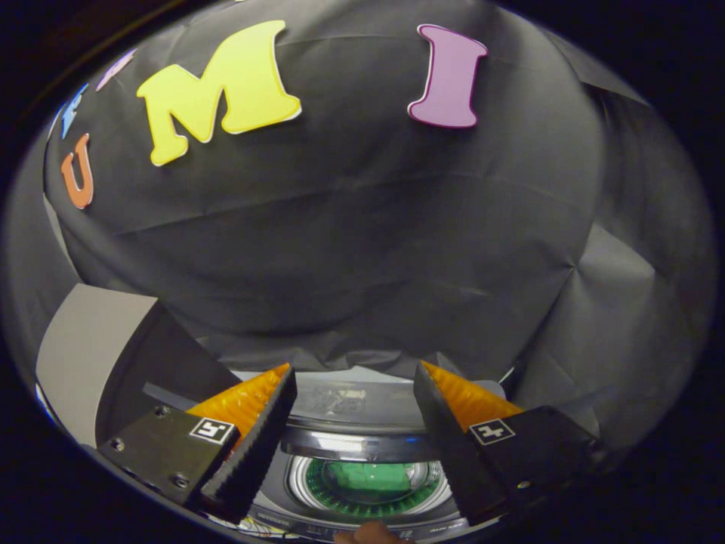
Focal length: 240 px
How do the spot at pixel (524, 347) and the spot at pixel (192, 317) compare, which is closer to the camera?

The spot at pixel (524, 347).

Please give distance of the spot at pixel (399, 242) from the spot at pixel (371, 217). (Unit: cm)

10.4 centimetres.

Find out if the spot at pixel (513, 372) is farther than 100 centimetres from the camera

No.

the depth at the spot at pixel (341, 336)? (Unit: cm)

91.1 centimetres.

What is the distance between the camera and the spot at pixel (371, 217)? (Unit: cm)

50.3 centimetres.

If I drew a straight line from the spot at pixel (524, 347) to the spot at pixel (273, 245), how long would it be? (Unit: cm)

74.2 centimetres.

